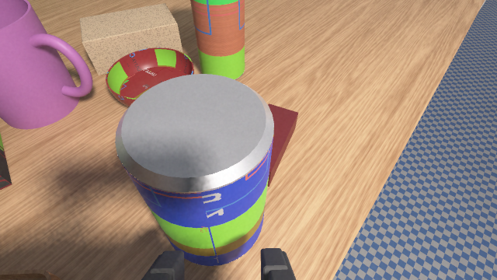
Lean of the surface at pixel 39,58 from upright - 2°
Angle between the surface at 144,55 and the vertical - 8°
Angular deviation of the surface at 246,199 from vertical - 0°
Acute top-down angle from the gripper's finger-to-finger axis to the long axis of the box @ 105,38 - 23°
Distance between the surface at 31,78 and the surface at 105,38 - 90 millimetres
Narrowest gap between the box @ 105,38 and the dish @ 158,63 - 7 millimetres
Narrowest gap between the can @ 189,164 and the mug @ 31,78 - 130 millimetres
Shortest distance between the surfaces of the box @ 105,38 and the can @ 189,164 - 188 millimetres
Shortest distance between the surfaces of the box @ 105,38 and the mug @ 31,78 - 26 millimetres
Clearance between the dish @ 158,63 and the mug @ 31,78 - 13 millimetres
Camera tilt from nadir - 40°
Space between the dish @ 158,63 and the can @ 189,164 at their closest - 90 millimetres
